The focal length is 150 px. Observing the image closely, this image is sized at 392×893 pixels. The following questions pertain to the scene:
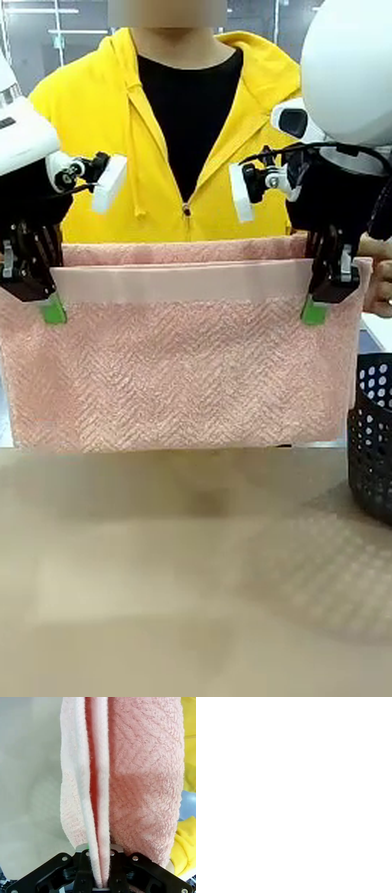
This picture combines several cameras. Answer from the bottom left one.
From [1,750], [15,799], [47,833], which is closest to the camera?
[1,750]

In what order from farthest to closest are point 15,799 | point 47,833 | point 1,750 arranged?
point 47,833, point 15,799, point 1,750

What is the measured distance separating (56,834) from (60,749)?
11.91 inches

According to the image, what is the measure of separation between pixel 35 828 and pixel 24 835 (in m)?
0.050

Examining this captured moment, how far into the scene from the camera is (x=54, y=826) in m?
0.504

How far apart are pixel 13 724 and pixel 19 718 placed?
0.027 metres

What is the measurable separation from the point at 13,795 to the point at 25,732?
0.681 ft

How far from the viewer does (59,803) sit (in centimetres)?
48.7

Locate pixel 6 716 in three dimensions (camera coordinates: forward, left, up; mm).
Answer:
(358, 287, 251)

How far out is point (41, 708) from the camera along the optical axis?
1.271ft

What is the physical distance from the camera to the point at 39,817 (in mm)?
479

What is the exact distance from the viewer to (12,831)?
459 mm

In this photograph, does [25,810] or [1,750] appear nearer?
[1,750]

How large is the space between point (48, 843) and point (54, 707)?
48.2 centimetres

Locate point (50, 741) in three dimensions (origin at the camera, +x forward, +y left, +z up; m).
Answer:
(0.427, 0.147, 0.169)

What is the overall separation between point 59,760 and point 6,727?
0.687 feet

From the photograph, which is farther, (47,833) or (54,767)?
(47,833)

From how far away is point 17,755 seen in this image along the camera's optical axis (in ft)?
1.327

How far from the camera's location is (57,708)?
40.3cm

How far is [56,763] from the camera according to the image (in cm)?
45.1

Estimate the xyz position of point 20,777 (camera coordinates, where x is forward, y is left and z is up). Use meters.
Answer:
(0.426, 0.248, 0.057)

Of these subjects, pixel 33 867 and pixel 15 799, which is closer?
pixel 15 799

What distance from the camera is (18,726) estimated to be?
380 millimetres
